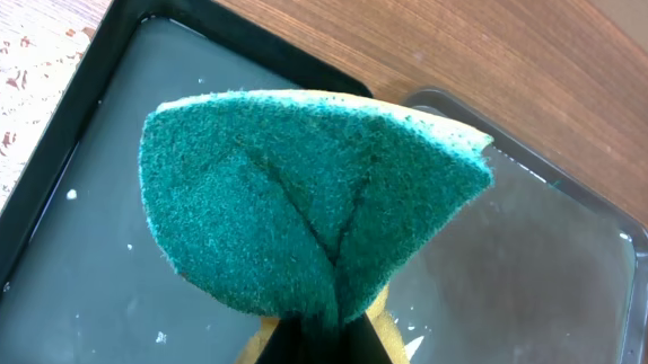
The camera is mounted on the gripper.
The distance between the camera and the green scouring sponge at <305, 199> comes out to 7.3 cm.
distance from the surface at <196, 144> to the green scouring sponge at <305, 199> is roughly 2.4 cm
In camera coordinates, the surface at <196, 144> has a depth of 7.1 cm.
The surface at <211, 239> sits 7.6 cm from the camera.
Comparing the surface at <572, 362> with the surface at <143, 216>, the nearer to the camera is the surface at <143, 216>.
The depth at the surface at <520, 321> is 36.5 cm.
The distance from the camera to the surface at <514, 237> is 37.3 cm.
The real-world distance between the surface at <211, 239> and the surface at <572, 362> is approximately 46.8 cm.
